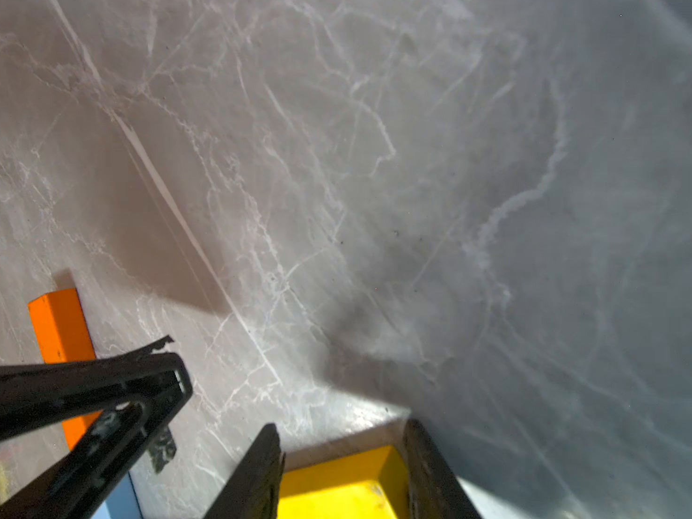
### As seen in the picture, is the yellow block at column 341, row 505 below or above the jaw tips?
below

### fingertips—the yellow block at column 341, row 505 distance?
around 0.018 meters

